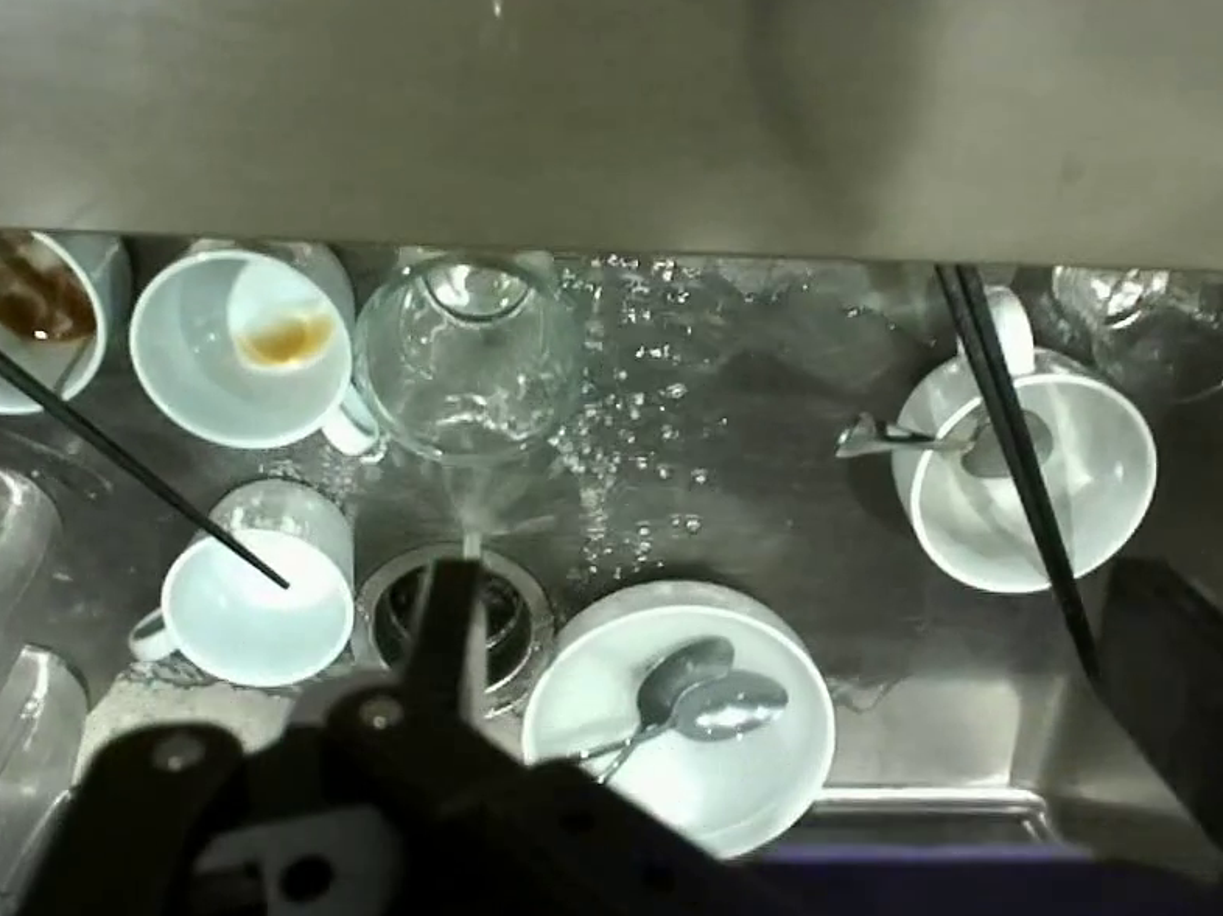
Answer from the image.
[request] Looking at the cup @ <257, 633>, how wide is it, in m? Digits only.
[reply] 0.086
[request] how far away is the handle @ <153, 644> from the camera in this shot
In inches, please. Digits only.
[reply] 23.5
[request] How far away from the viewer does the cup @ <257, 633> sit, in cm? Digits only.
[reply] 56.4
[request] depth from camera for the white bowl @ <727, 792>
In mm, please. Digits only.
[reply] 647
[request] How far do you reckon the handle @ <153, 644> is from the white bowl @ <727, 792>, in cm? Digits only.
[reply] 32.3
